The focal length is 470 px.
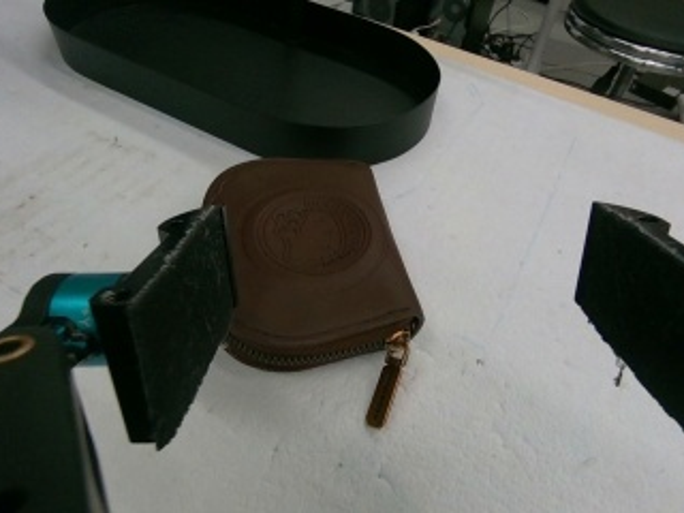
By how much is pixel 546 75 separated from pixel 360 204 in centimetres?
190.4

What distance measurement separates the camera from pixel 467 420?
0.17 metres

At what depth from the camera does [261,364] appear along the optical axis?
0.18 m

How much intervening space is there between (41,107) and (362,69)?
21.9 centimetres

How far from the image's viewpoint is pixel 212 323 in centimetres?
9.9

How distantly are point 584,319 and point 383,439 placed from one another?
0.369 ft

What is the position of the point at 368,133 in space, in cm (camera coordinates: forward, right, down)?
(26.0, 1.5, -6.9)

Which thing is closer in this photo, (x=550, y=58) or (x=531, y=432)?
(x=531, y=432)

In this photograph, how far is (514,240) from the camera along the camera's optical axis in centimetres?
24.3

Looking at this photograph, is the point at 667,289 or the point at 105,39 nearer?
the point at 667,289

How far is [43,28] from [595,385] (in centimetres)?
44.9

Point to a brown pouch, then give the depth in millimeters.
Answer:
(313, 266), 187 millimeters

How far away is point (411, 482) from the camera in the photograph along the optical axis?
159 millimetres

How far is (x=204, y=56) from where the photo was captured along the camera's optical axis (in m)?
0.36

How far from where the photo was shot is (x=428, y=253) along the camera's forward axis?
0.766ft

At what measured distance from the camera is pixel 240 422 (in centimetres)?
17.1

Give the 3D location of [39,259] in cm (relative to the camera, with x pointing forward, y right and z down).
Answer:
(21.7, -13.6, 0.1)
